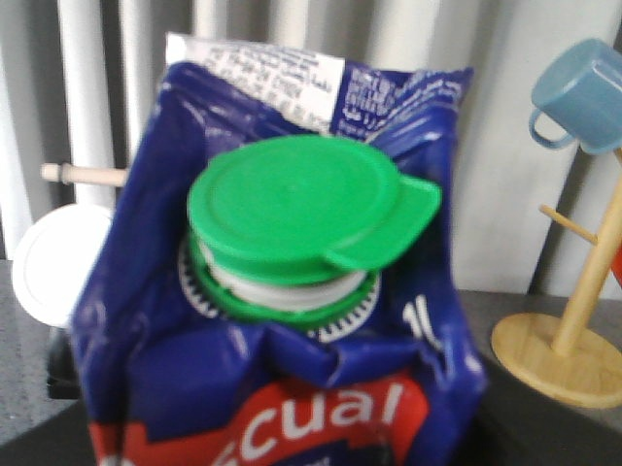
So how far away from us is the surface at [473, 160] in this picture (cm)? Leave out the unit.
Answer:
53.7
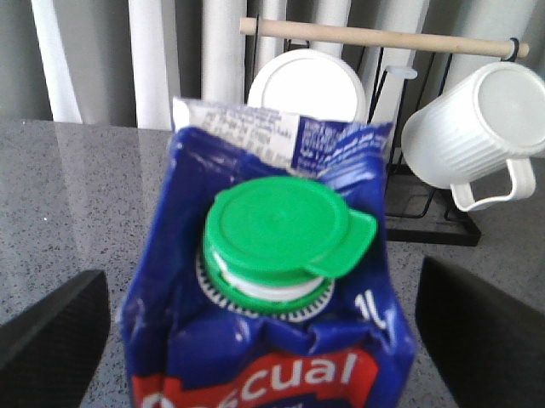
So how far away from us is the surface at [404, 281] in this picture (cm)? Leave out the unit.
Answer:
35.9
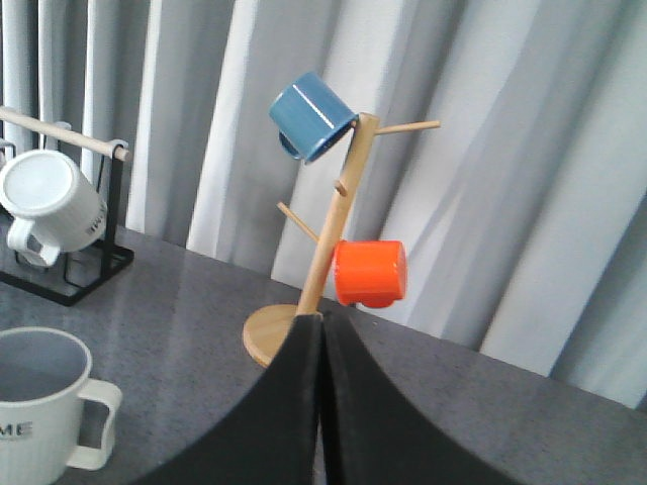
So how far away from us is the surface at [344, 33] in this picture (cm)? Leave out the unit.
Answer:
60.0
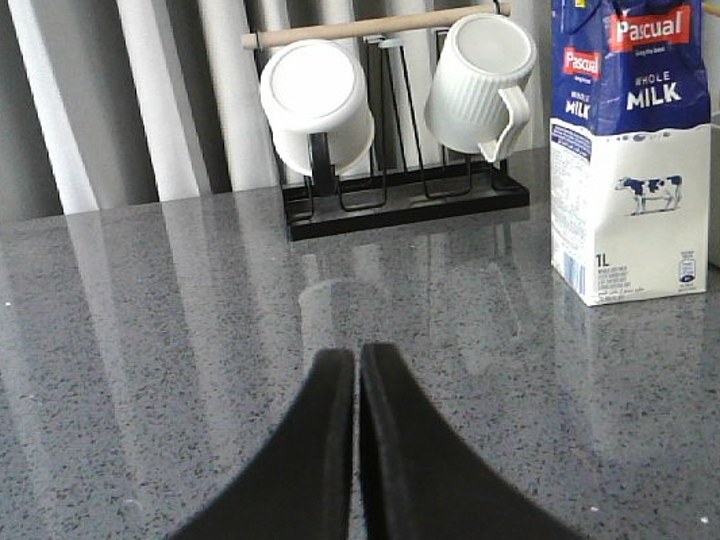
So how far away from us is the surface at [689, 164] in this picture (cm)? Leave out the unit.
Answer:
37.4
